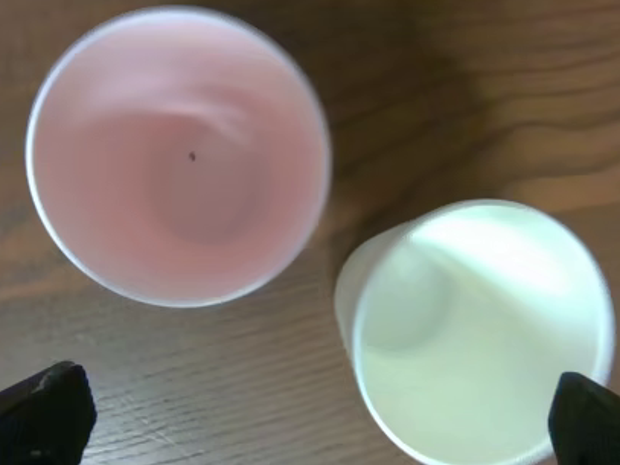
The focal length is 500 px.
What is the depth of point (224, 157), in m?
0.209
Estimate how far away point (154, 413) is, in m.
0.208
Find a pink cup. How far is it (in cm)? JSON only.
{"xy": [182, 151], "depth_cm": 20.8}
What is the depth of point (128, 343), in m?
0.207
